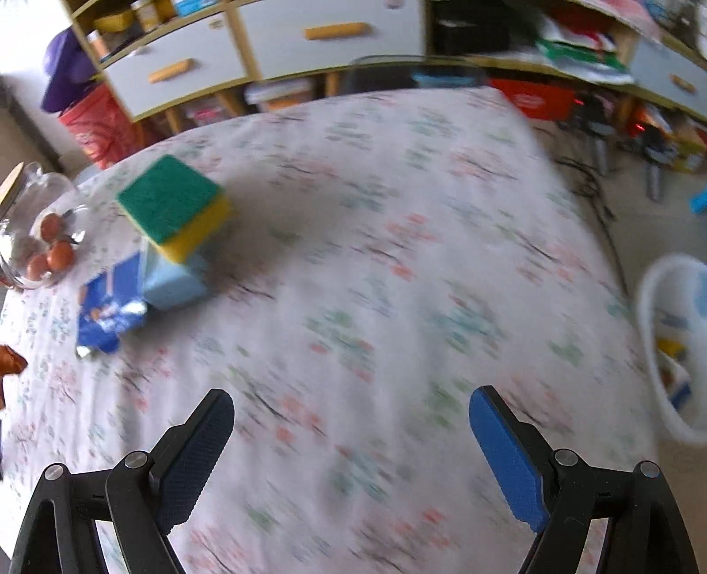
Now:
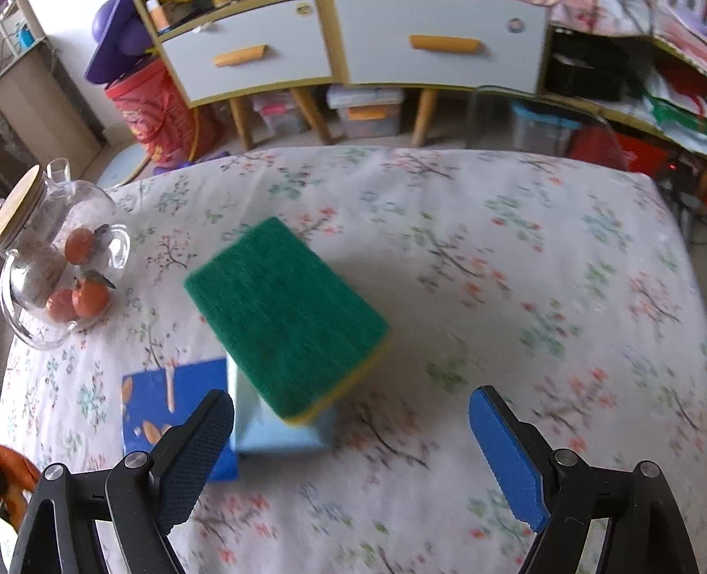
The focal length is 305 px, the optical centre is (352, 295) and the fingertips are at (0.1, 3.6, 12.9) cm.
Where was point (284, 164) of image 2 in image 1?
[191, 138]
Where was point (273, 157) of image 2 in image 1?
[185, 136]
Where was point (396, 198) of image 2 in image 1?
[260, 140]
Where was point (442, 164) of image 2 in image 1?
[297, 112]
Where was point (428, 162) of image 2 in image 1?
[286, 113]
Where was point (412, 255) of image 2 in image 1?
[268, 172]
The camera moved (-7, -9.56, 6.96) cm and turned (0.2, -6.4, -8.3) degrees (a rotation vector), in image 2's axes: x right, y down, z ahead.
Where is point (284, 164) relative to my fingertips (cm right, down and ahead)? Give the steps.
In image 1: (191, 138)
Lens distortion: too large to triangulate
Depth by eye ~ 24.1 cm
Right of the camera ~ -5.9 cm
Down from the camera ~ -11.3 cm
Offset = (right, down, depth) - fingertips = (-5.9, -11.3, 24.1) - (0.1, 3.6, 12.9) = (-6.0, -14.9, 11.2) cm
Is that point where the fingertips would close? no
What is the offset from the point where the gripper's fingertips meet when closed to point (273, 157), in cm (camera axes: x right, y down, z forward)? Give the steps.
In image 1: (185, 136)
Lens distortion: too large to triangulate
Depth by eye ~ 24.7 cm
Right of the camera ~ -7.1 cm
Down from the camera ~ -12.3 cm
Offset = (right, down, depth) - fingertips = (-7.1, -12.3, 24.7) - (0.1, 3.6, 12.9) = (-7.2, -15.9, 11.8) cm
Is that point where the fingertips would close? no
